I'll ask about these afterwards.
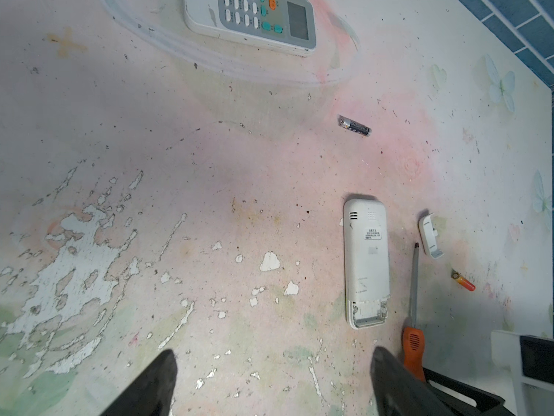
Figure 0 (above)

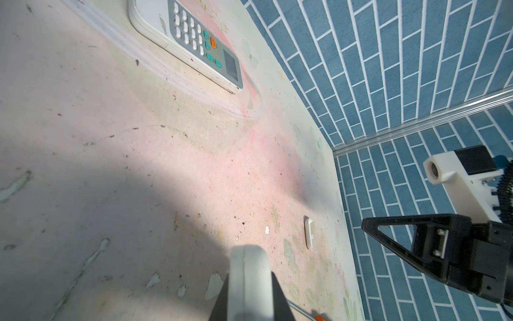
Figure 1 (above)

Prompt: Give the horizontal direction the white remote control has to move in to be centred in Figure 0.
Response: Left.

